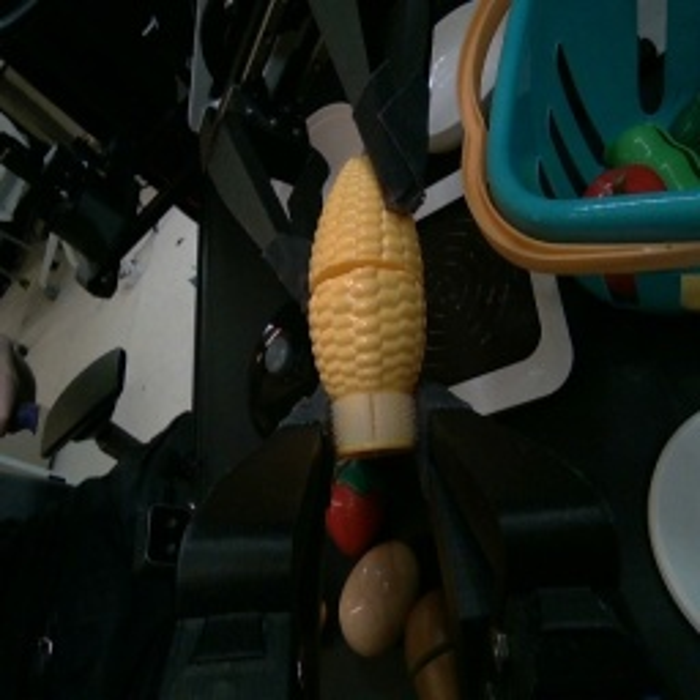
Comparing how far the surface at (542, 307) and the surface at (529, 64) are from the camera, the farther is the surface at (542, 307).
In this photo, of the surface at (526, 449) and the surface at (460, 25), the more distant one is the surface at (460, 25).
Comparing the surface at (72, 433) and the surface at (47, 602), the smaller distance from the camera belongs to the surface at (47, 602).
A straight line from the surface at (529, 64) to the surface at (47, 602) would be 77.0 cm long.
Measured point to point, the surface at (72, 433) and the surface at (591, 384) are 84.2 cm apart.
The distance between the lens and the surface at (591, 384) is 25.0 cm.
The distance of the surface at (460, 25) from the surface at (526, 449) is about 37.5 cm.
